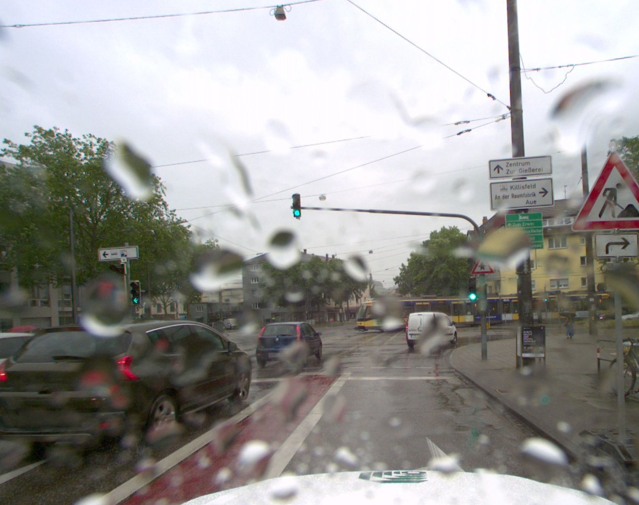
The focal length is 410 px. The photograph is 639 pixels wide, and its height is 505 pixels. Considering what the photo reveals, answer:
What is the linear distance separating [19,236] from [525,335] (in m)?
47.9

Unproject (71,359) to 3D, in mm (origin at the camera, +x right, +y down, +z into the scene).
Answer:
(-2595, 1166, 4802)

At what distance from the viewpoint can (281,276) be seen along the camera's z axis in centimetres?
7883

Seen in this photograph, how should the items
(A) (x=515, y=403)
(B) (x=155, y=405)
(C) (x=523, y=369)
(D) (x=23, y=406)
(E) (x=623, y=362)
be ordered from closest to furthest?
(D) (x=23, y=406)
(B) (x=155, y=405)
(A) (x=515, y=403)
(E) (x=623, y=362)
(C) (x=523, y=369)

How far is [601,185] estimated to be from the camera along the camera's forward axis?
3577 mm

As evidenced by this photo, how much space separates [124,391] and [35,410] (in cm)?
81

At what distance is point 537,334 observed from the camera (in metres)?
10.4

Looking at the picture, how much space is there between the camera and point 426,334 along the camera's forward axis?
1908 cm

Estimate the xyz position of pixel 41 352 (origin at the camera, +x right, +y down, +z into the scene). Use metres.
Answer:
(-2.89, 1.08, 4.82)

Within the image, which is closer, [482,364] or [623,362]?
[623,362]

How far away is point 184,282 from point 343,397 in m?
78.3

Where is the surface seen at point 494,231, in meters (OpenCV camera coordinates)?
(5.03, -0.62, 11.31)

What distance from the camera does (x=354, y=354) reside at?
54.4ft

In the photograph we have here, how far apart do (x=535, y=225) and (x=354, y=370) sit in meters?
6.57

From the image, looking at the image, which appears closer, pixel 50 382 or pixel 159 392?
pixel 50 382

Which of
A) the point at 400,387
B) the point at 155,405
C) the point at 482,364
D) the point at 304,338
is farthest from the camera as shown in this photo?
the point at 304,338

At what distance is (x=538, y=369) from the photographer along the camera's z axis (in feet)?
33.7

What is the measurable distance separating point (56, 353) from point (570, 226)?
5476 mm

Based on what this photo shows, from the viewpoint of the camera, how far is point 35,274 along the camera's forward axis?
4093 centimetres

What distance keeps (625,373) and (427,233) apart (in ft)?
21.3

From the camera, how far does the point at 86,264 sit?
45142 mm

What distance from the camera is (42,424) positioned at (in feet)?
14.9

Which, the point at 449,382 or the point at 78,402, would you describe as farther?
the point at 449,382
